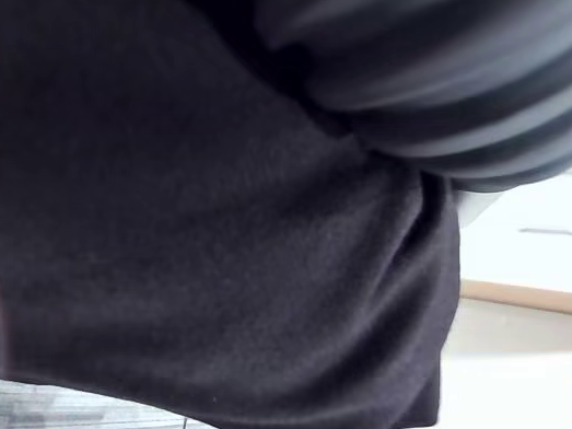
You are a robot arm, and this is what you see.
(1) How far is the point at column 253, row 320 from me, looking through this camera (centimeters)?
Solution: Roughly 6.8 centimeters.
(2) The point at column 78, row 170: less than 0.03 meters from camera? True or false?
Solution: False.
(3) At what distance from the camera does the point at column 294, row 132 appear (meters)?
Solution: Roughly 0.070 meters.
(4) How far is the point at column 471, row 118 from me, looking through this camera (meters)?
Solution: Roughly 0.061 meters.
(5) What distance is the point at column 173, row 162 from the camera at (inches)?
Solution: Roughly 2.5 inches.
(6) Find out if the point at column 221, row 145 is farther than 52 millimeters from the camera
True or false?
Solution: True.
